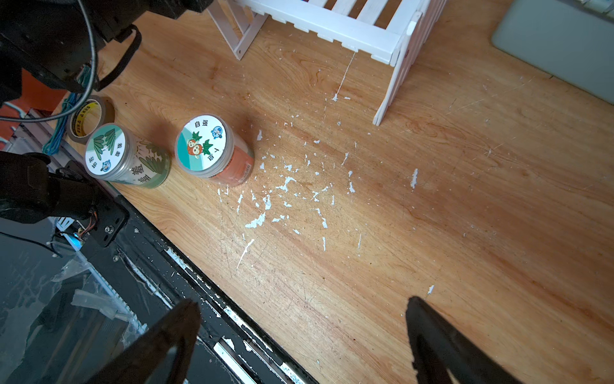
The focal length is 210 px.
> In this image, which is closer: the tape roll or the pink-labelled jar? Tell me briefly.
the pink-labelled jar
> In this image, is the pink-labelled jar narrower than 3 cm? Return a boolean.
False
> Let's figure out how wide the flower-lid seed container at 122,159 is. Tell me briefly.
roughly 7.3 cm
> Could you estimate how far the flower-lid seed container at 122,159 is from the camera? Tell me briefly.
31.9 cm, roughly.
